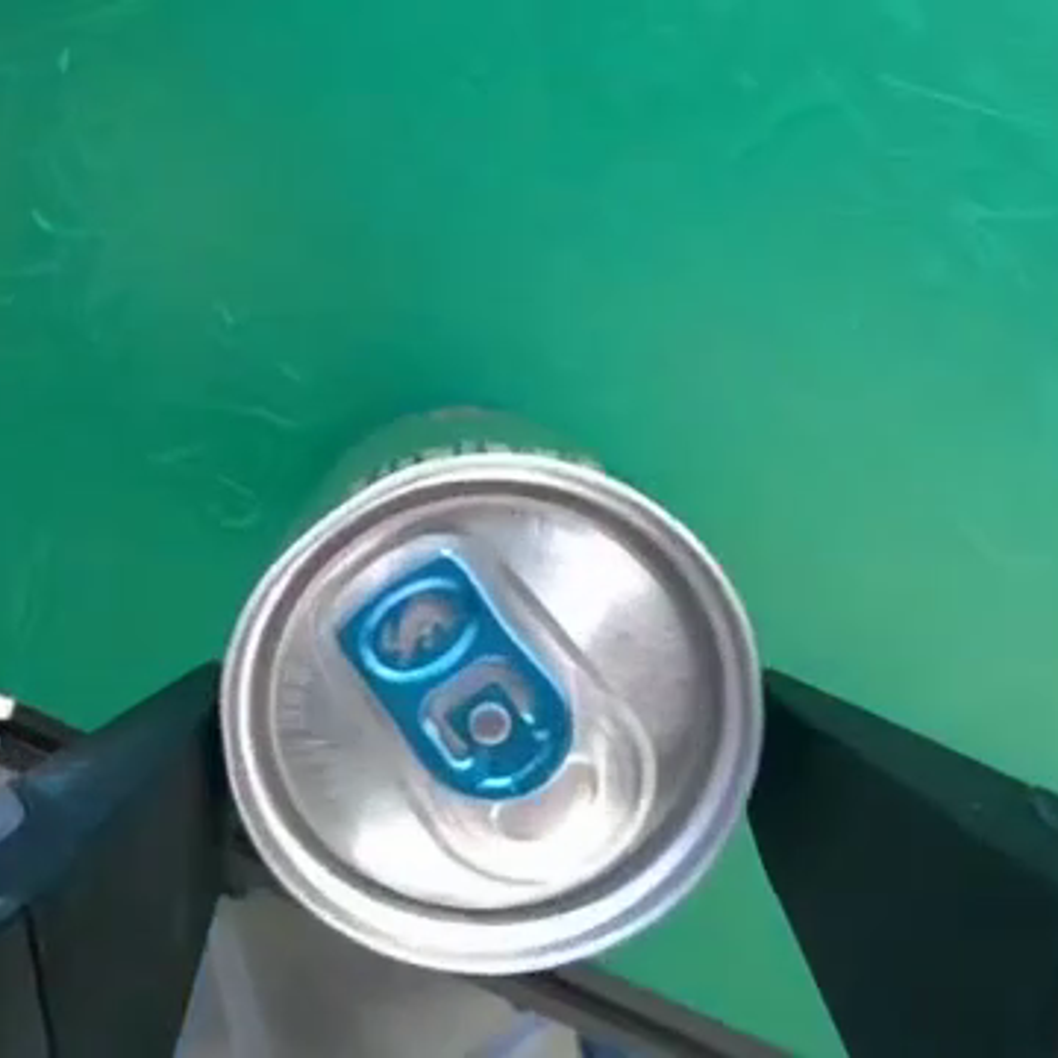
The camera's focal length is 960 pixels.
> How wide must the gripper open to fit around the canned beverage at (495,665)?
2.0 inches.
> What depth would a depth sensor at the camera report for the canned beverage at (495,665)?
3.5 inches.
